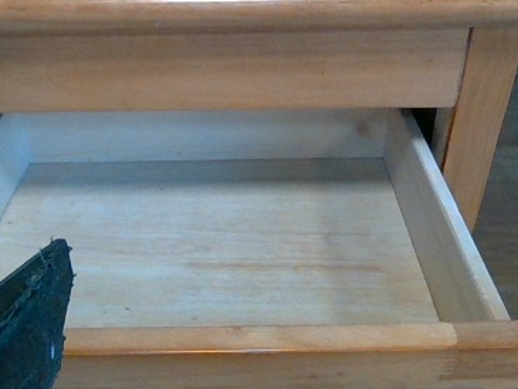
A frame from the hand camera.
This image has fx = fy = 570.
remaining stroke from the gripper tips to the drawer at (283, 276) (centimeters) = 22.7
